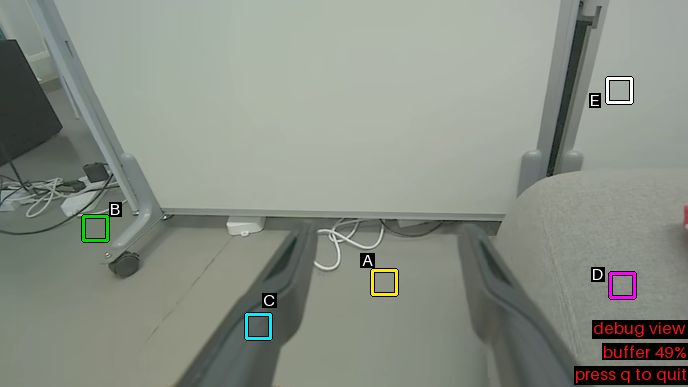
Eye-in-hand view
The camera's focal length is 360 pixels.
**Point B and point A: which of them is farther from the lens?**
Point B, by depth.

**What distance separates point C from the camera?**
0.076 meters from the camera.

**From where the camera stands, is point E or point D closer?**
Point D is closer to the camera.

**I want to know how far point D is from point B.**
About 1.318 meters apart.

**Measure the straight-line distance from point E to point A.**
I get 0.598 meters.

